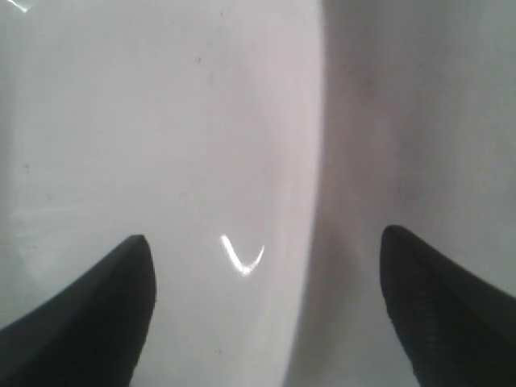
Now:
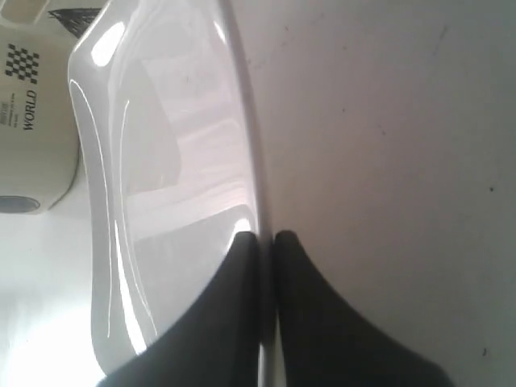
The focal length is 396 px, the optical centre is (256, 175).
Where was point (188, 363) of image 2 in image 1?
on the gripper
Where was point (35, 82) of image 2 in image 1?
out of view
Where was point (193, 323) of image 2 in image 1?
on the gripper
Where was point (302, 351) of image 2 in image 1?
on the gripper
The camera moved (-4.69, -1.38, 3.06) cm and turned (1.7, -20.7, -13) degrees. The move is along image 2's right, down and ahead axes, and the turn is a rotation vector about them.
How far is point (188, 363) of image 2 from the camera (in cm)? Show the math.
In image 1: it moves with the camera, so can't triangulate
Depth by eye ≈ 6.4 cm
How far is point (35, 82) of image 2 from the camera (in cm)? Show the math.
In image 1: out of view, so can't triangulate
Depth by eye ≈ 44.5 cm
